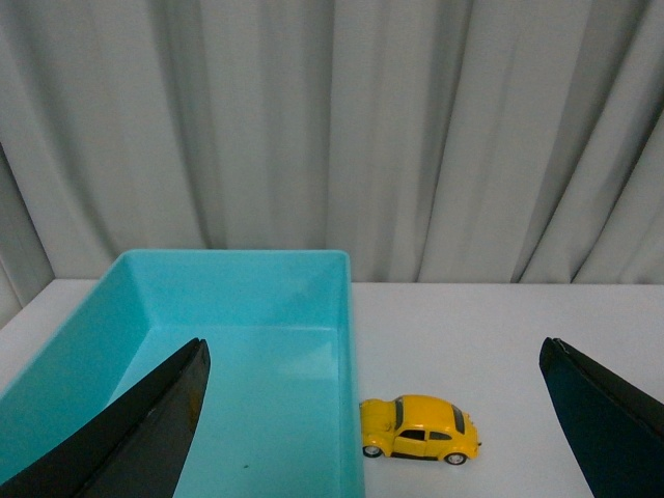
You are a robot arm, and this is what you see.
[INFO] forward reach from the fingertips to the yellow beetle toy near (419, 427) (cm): 14.3
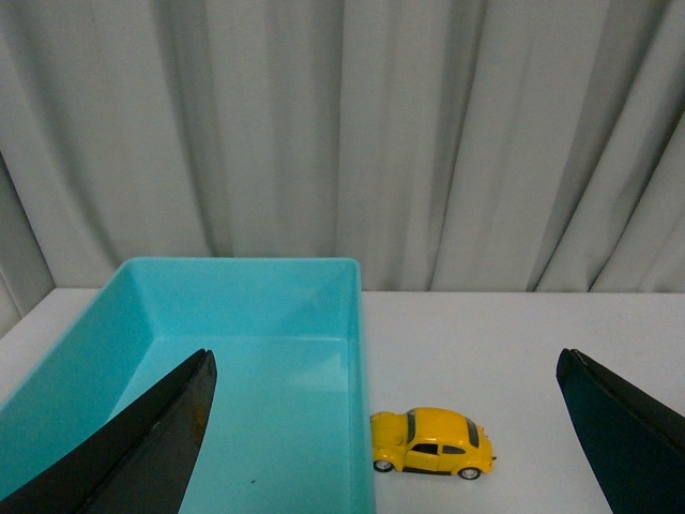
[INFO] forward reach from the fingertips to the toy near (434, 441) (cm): 14.3
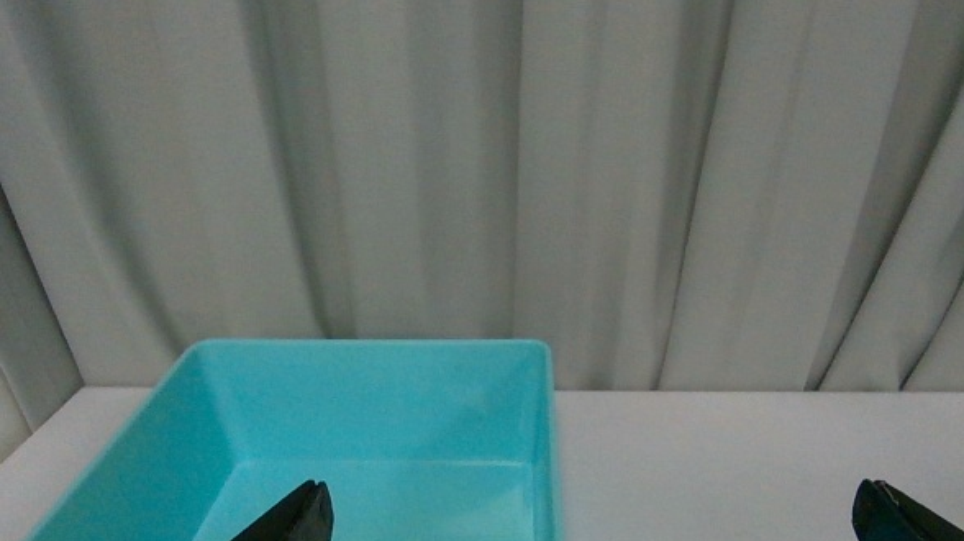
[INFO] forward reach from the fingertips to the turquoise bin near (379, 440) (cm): 30.7
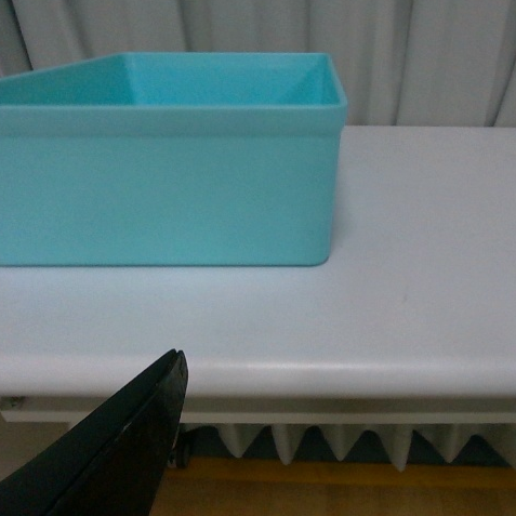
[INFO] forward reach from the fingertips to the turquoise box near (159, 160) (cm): 18.5
